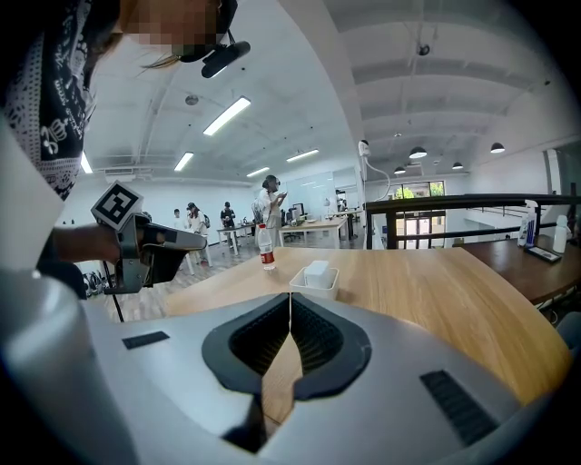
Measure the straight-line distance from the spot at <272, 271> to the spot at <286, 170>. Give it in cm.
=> 577.3 centimetres
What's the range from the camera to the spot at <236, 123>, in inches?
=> 125.3 inches
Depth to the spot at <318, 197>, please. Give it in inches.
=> 208.1 inches
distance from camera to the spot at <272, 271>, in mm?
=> 634 millimetres
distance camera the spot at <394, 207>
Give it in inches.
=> 27.9 inches
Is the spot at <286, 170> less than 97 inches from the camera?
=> No
